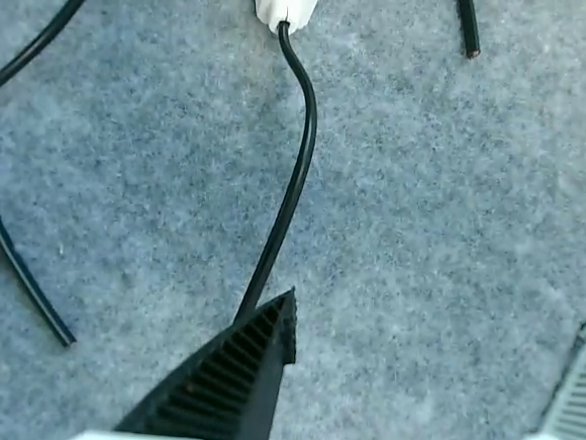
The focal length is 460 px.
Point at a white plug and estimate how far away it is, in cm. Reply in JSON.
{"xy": [297, 20], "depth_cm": 22.9}
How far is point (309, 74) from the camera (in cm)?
24.3
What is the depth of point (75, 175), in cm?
23.0
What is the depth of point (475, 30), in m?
0.24
